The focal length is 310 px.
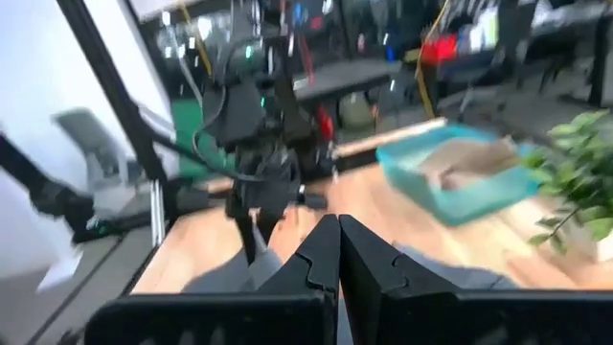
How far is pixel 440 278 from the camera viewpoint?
64mm

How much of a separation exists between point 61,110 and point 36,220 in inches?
39.79

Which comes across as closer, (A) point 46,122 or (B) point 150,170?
(B) point 150,170

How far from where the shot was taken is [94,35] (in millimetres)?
634

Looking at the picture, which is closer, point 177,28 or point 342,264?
point 342,264

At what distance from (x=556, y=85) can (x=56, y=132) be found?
16.363 ft

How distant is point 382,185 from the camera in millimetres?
676

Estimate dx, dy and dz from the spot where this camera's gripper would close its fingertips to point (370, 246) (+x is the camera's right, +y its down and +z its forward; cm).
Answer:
(0.4, 0.0, -3.1)

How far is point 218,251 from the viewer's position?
60.9 centimetres

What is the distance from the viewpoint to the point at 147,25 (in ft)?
10.921

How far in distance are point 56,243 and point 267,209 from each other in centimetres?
345.9

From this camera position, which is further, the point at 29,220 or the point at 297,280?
the point at 29,220

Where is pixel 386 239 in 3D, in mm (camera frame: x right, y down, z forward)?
(120, 107, 505)

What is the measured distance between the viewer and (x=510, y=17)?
2258 mm

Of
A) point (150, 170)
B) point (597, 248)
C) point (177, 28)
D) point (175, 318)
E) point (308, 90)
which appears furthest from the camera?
point (177, 28)

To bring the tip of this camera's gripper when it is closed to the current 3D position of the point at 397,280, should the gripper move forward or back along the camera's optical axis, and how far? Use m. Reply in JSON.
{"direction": "back", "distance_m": 0.047}

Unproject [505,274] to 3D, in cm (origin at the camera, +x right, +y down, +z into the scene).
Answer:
(23.7, 12.5, 38.0)

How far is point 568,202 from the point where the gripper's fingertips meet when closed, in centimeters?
36.5

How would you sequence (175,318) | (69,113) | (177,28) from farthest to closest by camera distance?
1. (177,28)
2. (69,113)
3. (175,318)

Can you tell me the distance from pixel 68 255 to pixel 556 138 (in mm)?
3760

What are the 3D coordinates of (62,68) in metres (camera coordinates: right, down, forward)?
(-2.232, -0.936, 2.750)

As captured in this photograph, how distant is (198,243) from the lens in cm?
65.9

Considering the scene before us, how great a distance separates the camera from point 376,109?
351.8cm

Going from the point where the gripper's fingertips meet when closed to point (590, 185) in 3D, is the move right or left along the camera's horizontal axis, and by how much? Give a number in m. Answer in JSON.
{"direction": "right", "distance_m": 0.295}

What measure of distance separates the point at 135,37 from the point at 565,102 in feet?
14.509

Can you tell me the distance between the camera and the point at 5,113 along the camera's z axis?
251.7cm

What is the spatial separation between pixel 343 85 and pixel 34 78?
2908 millimetres
